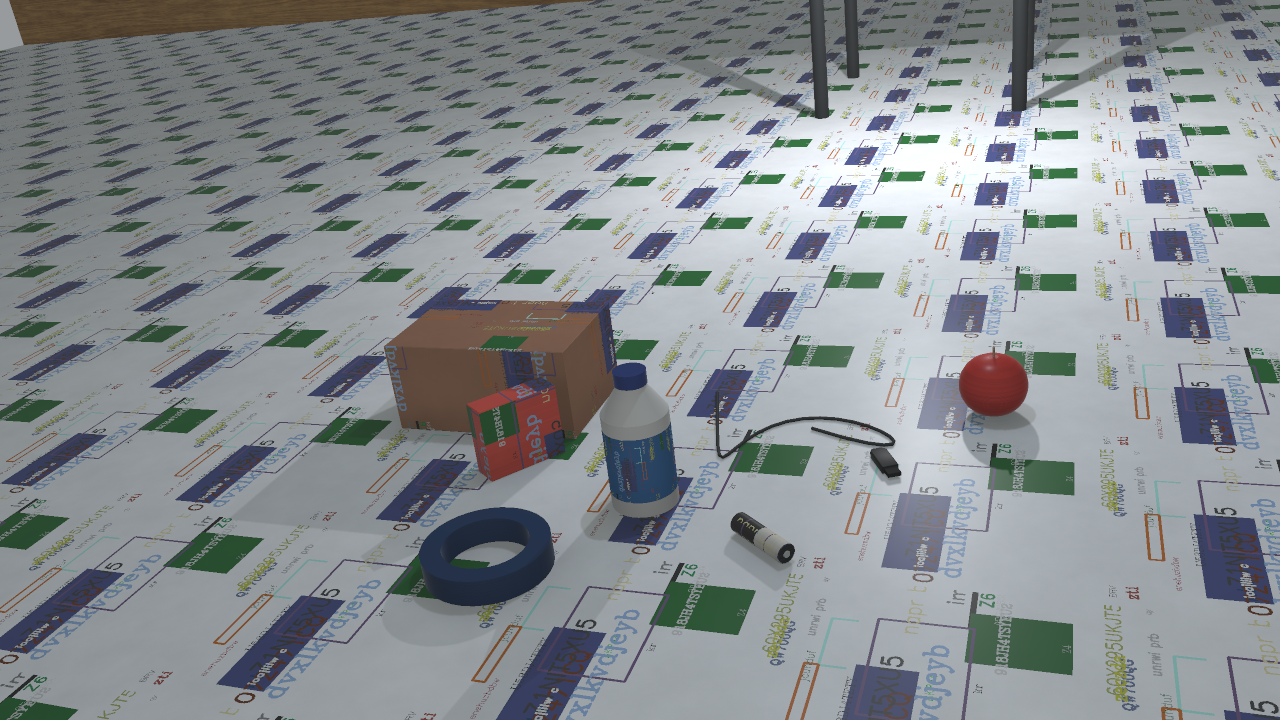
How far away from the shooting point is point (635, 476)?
1.015 m

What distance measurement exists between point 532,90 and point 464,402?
191.6 cm

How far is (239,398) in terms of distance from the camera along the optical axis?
1.381 metres

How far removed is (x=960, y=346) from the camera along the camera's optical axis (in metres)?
1.281

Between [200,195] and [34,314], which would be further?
[200,195]

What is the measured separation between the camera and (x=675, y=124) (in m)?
2.435

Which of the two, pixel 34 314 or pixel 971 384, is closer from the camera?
pixel 971 384

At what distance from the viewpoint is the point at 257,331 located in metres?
1.583

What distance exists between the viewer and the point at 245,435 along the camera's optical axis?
1.285 metres

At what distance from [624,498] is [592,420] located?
0.663 feet

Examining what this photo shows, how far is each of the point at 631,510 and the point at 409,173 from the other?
1.449m

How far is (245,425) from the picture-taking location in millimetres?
1309

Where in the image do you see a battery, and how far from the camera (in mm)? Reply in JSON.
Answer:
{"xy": [762, 538], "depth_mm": 952}

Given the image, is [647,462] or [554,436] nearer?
[647,462]

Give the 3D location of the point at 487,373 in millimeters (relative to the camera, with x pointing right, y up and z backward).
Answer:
(-157, -14, -1185)

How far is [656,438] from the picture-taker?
1006mm

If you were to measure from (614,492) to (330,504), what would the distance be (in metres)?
0.290

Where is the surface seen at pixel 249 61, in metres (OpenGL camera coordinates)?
(-1.393, 1.065, -4.114)
